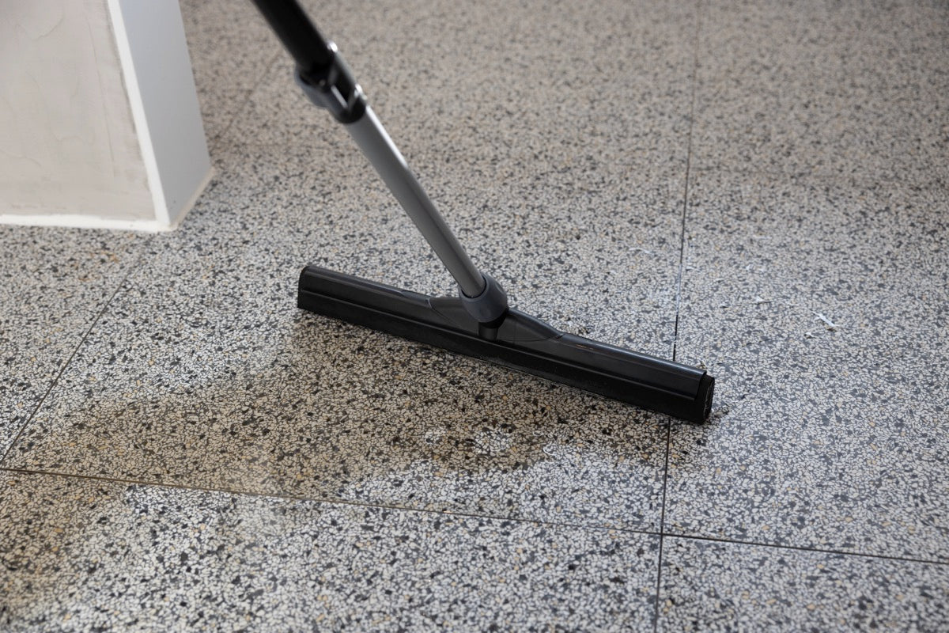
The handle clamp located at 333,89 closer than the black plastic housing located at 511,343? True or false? True
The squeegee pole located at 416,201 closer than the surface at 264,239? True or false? True
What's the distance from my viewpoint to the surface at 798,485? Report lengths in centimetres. Roughly 141.0 cm
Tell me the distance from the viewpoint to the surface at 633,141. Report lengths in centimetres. Roughly 196.1 cm
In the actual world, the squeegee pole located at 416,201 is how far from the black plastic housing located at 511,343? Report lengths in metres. Roughly 0.215 m
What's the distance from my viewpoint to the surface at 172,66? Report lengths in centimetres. Roughly 173.7 cm
